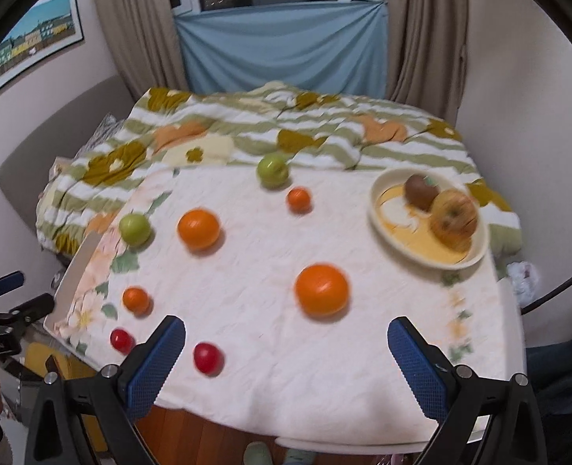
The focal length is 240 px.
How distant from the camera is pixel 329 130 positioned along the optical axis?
859 millimetres

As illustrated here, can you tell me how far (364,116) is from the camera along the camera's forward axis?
88.7cm

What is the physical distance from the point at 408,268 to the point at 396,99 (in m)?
1.335

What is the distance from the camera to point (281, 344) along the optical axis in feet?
0.773

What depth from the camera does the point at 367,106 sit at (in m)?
1.039

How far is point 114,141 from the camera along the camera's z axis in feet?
2.985

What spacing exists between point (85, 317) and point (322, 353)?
1.148 feet

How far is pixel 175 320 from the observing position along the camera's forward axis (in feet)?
0.312

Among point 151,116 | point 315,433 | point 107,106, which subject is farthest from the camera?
point 107,106

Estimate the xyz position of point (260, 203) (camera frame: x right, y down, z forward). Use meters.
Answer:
(-0.039, -0.045, 0.376)

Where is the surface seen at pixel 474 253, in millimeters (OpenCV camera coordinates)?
(261, 22, 261)

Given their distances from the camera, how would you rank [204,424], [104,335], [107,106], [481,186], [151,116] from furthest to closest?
[107,106]
[151,116]
[204,424]
[481,186]
[104,335]

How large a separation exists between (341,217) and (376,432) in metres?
0.281

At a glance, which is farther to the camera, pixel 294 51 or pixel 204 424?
pixel 294 51

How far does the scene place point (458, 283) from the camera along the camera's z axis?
258 mm

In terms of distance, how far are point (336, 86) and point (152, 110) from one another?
109.9cm

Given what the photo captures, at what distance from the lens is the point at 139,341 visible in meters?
0.240

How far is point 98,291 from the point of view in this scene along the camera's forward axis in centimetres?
29.1

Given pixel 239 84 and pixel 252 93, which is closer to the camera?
pixel 252 93

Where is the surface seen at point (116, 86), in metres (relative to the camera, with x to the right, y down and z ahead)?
(-1.139, -1.028, 1.121)

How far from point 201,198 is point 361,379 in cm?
36.0

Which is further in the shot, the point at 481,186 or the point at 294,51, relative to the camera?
the point at 294,51

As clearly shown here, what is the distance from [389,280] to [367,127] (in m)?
0.741
